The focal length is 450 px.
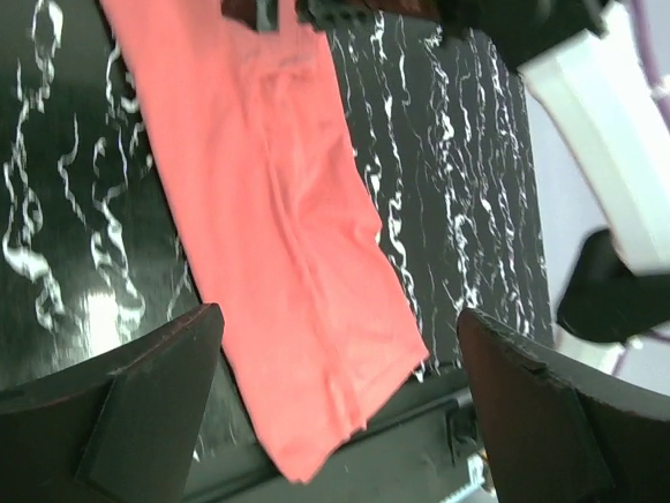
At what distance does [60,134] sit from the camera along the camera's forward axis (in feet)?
1.13

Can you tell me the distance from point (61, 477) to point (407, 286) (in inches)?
20.68

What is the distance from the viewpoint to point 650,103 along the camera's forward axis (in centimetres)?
28.4

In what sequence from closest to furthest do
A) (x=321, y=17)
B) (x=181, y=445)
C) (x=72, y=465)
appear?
(x=72, y=465) < (x=181, y=445) < (x=321, y=17)

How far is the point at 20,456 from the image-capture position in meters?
0.06

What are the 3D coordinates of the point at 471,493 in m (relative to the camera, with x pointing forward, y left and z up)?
(0.614, -0.190, -0.337)

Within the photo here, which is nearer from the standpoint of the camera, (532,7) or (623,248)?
(532,7)

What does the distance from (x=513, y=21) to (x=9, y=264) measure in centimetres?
36.6

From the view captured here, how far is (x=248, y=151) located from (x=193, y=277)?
131 millimetres

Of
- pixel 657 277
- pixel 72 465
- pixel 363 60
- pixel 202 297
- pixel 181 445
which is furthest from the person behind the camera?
pixel 363 60

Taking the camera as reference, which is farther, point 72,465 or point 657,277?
point 657,277

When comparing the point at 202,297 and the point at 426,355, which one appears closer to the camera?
the point at 202,297

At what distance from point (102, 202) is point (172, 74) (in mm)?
129

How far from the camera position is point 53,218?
33.6 centimetres

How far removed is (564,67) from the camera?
0.27 m

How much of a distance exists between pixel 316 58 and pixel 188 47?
151 mm

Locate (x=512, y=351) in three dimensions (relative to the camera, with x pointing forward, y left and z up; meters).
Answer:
(0.102, -0.041, -0.023)

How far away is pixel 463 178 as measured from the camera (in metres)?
0.68

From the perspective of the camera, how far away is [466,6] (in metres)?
0.27

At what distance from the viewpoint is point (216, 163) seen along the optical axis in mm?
413

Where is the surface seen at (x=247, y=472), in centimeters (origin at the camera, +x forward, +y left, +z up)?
(41.3, 8.1, -20.4)

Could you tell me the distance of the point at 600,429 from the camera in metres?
0.07
